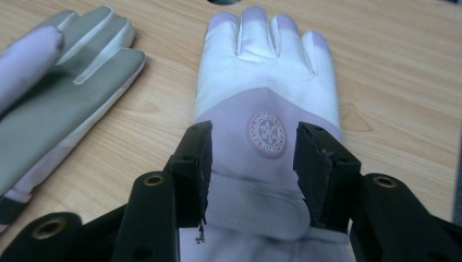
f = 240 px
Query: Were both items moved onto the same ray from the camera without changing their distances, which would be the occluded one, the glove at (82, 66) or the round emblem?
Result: the glove
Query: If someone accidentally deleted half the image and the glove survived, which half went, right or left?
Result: right
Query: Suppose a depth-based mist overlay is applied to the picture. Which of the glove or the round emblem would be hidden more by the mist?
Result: the glove
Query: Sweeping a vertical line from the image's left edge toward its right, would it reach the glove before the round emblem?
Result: yes
